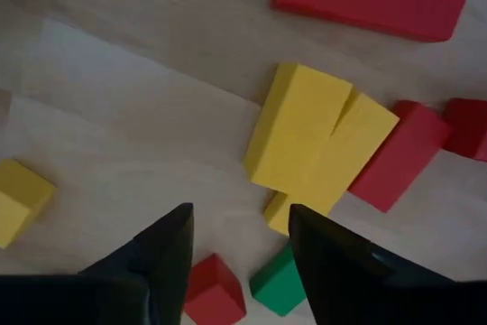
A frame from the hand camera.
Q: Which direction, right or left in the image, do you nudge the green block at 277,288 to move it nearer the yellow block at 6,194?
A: left
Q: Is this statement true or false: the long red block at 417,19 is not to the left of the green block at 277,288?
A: true
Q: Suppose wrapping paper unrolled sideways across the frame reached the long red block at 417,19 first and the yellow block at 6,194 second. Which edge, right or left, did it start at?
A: right
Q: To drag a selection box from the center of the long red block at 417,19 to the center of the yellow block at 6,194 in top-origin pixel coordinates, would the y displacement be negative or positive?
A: positive
